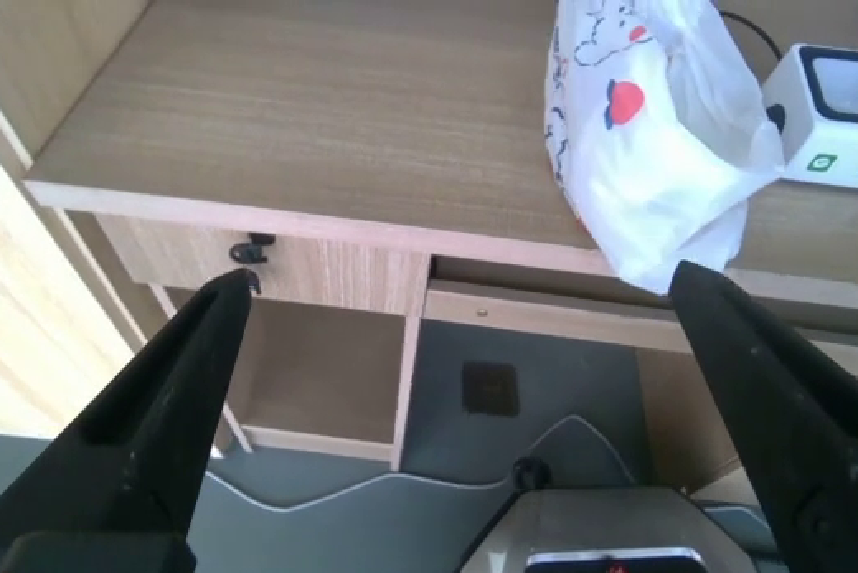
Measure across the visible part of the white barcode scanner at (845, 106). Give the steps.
Physical size: about 12.3 cm
Opposite edges: (836, 184), (852, 49)
Apparent size = sqrt((852 - 836)^2 + (184 - 49)^2) = 136 px
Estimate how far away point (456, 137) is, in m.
0.478
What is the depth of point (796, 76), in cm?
46.2
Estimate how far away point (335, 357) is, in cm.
100.5
